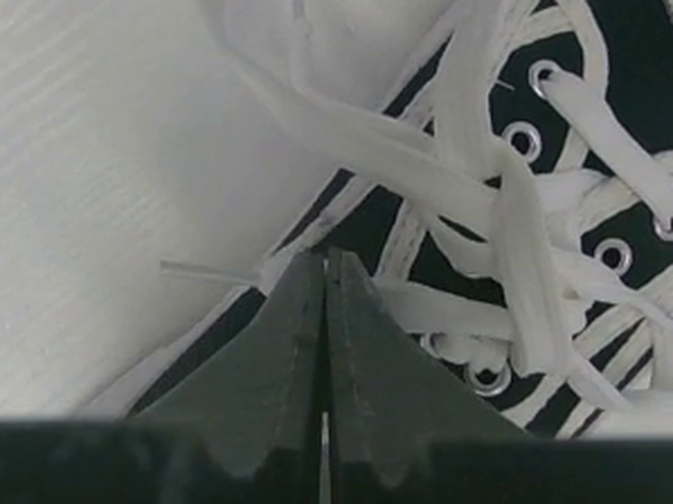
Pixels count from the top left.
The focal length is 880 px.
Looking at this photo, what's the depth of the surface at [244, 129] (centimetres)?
21.9 cm
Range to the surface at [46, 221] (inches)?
8.5 in
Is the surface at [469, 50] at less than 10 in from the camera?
yes
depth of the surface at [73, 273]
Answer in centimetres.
21.7 cm
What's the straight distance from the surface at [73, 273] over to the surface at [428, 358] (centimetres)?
14.1 cm
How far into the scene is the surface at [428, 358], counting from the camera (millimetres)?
98 mm
